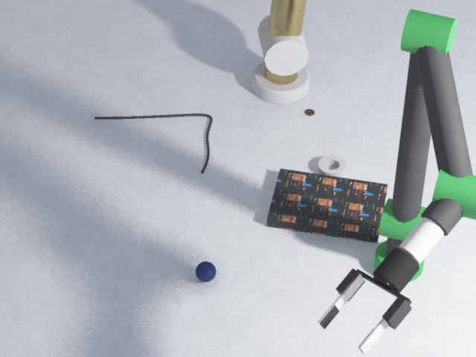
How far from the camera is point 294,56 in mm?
3355

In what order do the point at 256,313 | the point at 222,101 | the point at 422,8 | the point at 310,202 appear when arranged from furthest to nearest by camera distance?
the point at 422,8
the point at 222,101
the point at 310,202
the point at 256,313

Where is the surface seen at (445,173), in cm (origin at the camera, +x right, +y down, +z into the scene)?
(34.6, -0.8, 263.1)

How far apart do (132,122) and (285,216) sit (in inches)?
17.47

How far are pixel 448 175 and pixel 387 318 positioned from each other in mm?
269

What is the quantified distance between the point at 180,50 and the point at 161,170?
0.411 metres

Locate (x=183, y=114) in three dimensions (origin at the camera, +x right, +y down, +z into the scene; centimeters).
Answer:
(-11.7, -13.6, 338.5)

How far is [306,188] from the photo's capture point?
125.75 inches

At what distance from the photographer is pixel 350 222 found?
3124mm

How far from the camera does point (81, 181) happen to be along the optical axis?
3.228 metres

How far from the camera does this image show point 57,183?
3.221 metres

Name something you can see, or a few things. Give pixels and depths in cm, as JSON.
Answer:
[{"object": "book", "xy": [327, 205], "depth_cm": 315.8}]

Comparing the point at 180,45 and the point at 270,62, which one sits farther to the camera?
the point at 180,45

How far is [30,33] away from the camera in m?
3.594

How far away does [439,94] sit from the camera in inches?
104.17

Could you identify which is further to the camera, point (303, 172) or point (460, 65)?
point (460, 65)

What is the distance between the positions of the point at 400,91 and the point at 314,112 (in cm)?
21.0

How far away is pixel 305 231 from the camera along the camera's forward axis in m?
3.130
